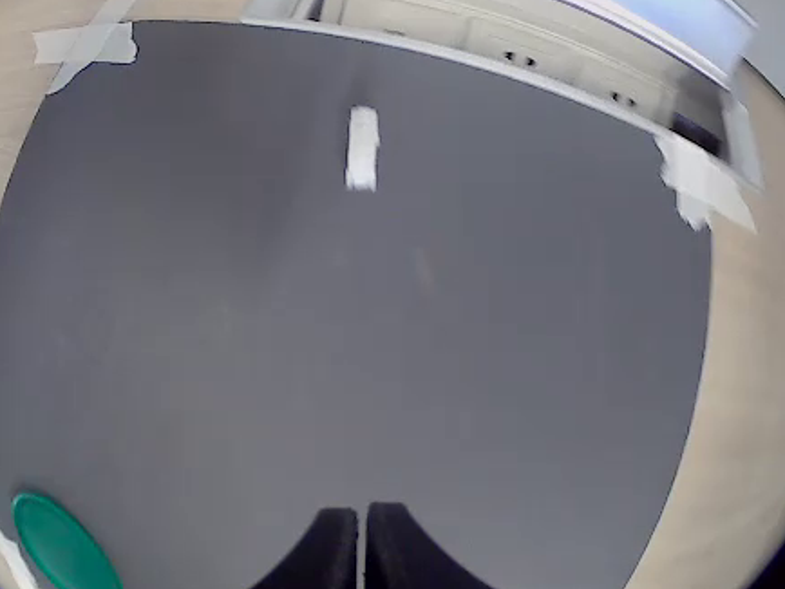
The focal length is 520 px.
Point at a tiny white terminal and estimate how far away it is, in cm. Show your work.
Location: (364, 149)
Edges: (359, 191), (364, 108)
Size in the image = √((364 − 359)² + (191 − 108)²) = 83 px
Actual size ≈ 3.5 cm
Distance = focal length × actual size ÷ size in the image = 520 × 3.5 ÷ 83 = 21.9 cm
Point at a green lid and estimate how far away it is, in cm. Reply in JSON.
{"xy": [67, 551], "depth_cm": 15.3}
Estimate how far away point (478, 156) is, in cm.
22.1
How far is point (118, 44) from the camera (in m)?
0.231
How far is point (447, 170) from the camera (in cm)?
21.8
